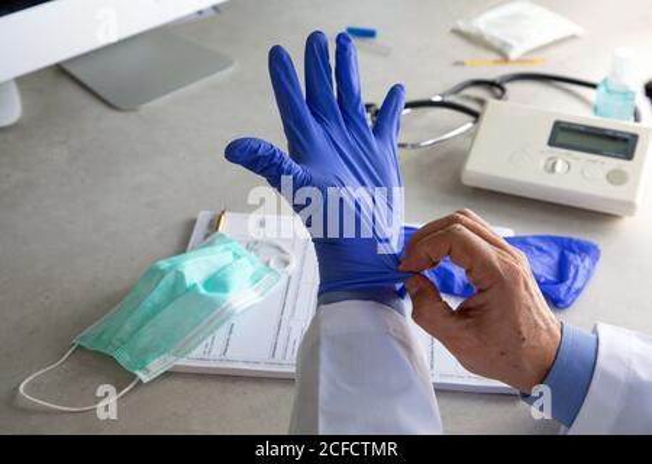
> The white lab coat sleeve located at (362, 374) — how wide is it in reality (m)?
Just about 0.116 m.
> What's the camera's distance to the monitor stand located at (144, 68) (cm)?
138.3 cm, roughly.
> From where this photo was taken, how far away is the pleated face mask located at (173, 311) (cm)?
That's 104.2 cm.
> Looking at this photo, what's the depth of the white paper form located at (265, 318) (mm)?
It's roughly 1061 mm from the lens.
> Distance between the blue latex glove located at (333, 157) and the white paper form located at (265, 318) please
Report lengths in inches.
They're about 6.5 in apart.
